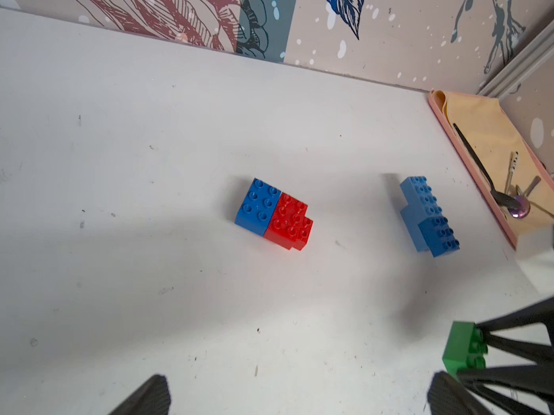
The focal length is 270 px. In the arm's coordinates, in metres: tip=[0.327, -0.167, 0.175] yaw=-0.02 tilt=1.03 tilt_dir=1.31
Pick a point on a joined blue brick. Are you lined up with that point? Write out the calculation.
Joined blue brick: pixel (259, 202)
Going straight down, the gripper lands at: (225, 390)
Gap right in the image ≈ 0.011 m
Gap up in the image ≈ 0.167 m
Image right, in the arm's axes = (cos(yaw), sin(yaw)) = (cos(-0.02), sin(-0.02)) = (1.000, -0.020)
Image up, in the arm's axes = (-sin(yaw), cos(yaw)) = (0.020, 1.000)
Move = gap right * image right + gap up * image up = 0.011 * (1.000, -0.020) + 0.167 * (0.020, 1.000) = (0.014, 0.167) m
New position = tip + move = (0.327, -0.167) + (0.014, 0.167) = (0.341, 0.000) m
Length of the move = sqrt(0.014^2 + 0.167^2) = 0.168 m
Lined up (within 0.02 m)? 0.168 >= 0.02, so no
